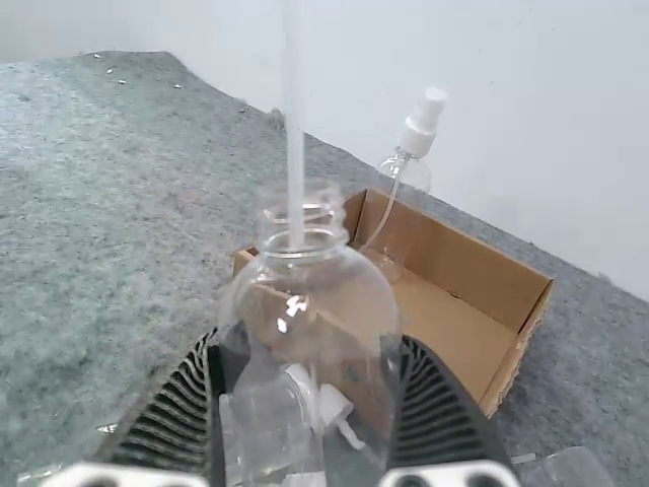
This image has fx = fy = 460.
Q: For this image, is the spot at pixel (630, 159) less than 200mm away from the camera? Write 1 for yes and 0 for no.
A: 0
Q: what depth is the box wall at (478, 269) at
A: 353mm
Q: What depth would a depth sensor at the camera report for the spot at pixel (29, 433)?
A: 211mm
